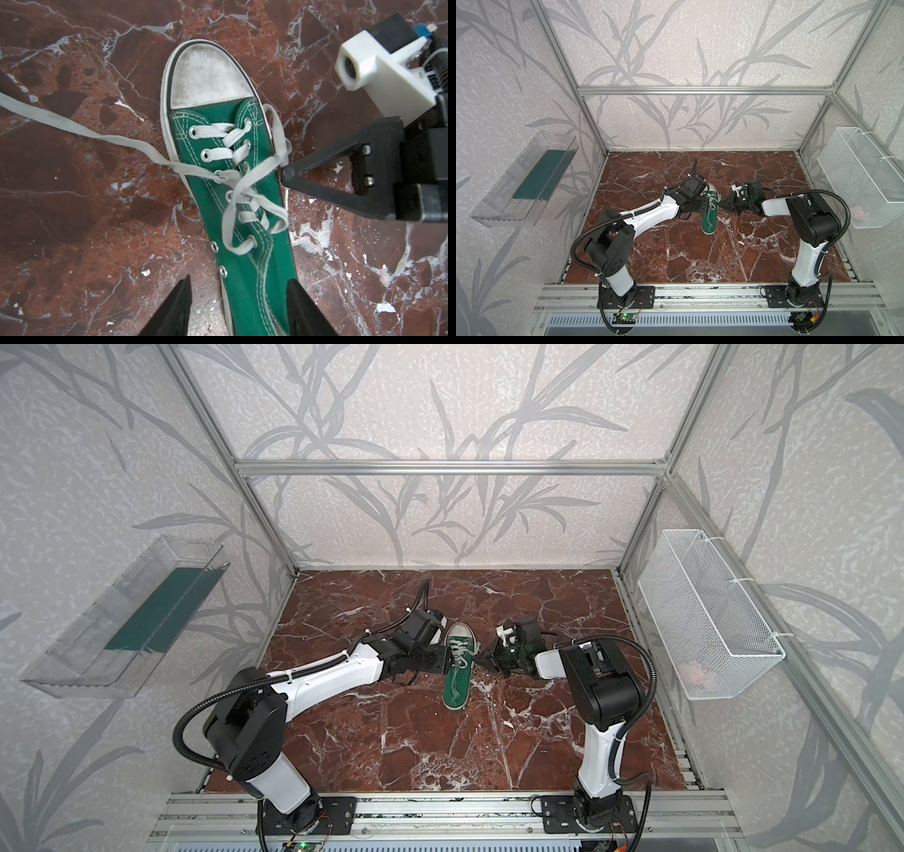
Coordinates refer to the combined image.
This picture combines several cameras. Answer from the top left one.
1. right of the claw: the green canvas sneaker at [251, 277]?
yes
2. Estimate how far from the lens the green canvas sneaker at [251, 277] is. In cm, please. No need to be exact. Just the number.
14
